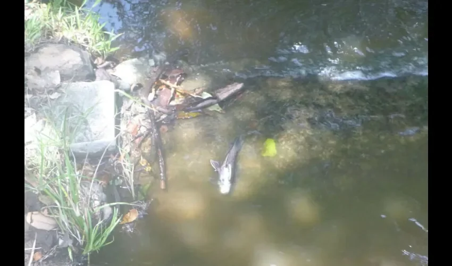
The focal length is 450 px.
Query: What's the camera's distance to the submerged fish seen at <228, 166>?
[A] 58cm
[B] 34cm
[C] 98cm
[D] 165cm
Result: [D] 165cm
Query: From the camera, how far is the grass tuft seen at <68, 190>?
[A] 88cm
[B] 160cm
[C] 49cm
[D] 289cm
Result: [B] 160cm
Query: How far is the gray stone seen at <88, 116> away from the submerged fish seen at <228, 166>?
[A] 14cm
[B] 28cm
[C] 55cm
[D] 110cm
Result: [C] 55cm
Query: Quick check: how far is the spot at pixel <384, 197> from the spot at pixel <121, 3>?
[A] 541cm
[B] 125cm
[C] 260cm
Result: [B] 125cm
Query: 130cm — is the dark branch in water seen at <158, 149> closer than that to the camera?
[A] Yes
[B] No
Result: [B] No
Query: Where along the depth axis is the gray stone seen at <88, 116>, counting from the camera?
[A] 167cm
[B] 109cm
Result: [A] 167cm
